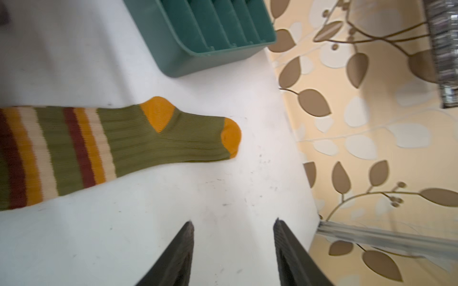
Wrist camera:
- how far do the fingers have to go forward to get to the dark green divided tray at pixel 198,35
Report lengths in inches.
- roughly 9.0 in
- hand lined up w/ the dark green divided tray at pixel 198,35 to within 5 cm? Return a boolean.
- false
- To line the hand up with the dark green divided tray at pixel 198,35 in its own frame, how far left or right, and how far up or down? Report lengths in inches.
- left by 2.1 in; up by 4.4 in
